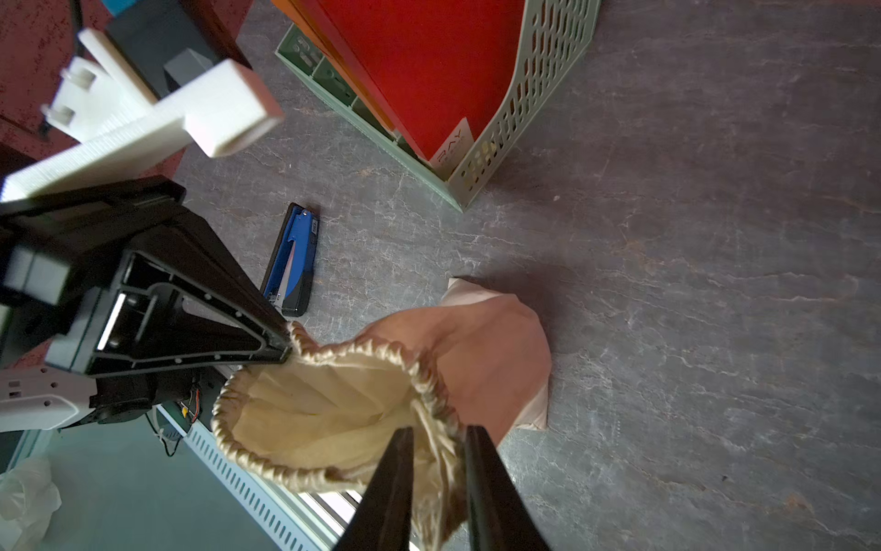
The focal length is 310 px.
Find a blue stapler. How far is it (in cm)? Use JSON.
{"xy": [286, 285], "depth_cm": 45.1}
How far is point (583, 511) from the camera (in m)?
0.33
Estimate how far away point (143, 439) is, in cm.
53.4
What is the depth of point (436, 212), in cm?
42.2
